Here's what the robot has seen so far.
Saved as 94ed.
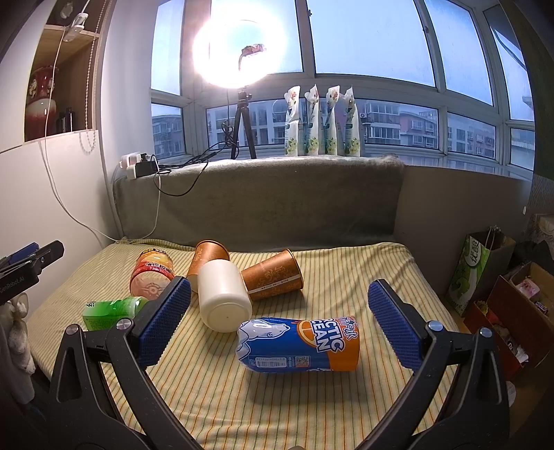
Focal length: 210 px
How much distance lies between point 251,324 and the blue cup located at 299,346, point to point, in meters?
0.055
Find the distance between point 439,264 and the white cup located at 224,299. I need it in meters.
0.605
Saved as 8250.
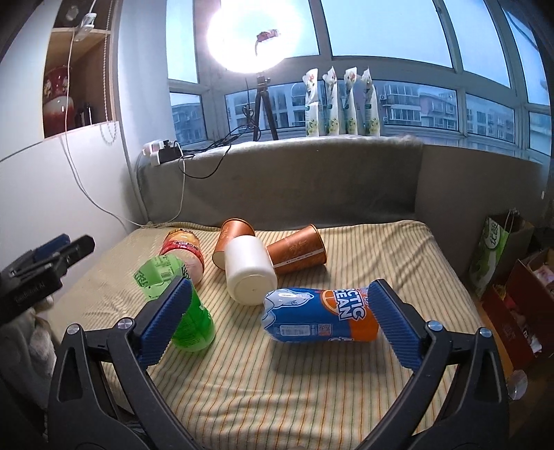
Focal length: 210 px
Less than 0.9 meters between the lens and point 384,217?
yes
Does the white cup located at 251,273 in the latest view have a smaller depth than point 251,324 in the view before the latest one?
no
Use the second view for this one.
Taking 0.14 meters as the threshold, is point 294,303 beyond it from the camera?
yes
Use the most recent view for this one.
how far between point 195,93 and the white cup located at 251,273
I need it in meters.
1.181
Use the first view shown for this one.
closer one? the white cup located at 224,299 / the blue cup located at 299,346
blue cup
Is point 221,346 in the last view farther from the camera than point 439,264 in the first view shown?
no
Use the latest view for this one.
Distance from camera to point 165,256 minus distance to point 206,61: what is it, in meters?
-0.776
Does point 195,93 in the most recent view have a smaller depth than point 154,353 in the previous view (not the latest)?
no
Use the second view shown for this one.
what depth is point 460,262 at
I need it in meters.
0.483
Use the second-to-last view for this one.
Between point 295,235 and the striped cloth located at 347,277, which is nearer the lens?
striped cloth located at 347,277
